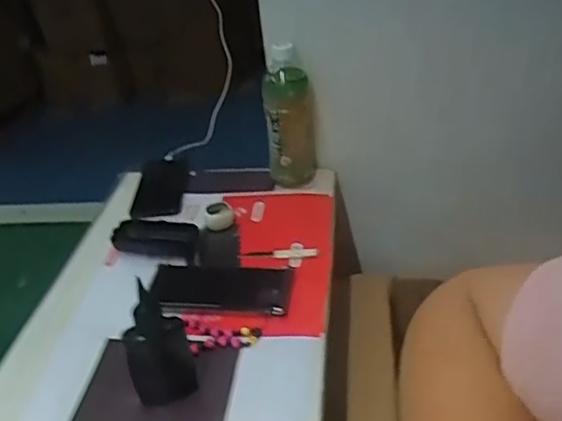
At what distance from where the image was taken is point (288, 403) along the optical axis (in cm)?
54.3

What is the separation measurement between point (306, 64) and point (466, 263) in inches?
14.60

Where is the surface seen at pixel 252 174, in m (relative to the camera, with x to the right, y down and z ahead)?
(-0.043, -0.055, 0.884)

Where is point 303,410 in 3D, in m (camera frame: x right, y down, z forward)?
(0.021, 0.183, 0.533)

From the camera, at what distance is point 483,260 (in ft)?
2.746

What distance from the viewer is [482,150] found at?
58.4 centimetres

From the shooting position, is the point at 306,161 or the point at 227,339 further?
the point at 306,161

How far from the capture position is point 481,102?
478 mm

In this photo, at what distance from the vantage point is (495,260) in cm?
83.3

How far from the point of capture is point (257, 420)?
52.8 cm

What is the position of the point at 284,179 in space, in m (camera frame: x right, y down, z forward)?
(0.005, -0.045, 0.856)

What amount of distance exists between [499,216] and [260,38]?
1.307 feet

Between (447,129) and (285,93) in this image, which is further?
(285,93)

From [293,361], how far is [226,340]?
74mm

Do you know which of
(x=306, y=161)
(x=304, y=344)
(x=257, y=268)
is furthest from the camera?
(x=306, y=161)

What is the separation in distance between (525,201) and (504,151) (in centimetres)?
14.1

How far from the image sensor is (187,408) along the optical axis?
54.1 cm

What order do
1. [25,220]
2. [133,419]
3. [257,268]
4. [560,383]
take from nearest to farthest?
[560,383]
[133,419]
[257,268]
[25,220]

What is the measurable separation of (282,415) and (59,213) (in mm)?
573

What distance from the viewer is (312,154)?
0.871m

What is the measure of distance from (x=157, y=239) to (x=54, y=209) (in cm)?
30.9

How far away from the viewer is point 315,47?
68.4 centimetres

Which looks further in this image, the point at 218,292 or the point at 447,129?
the point at 218,292
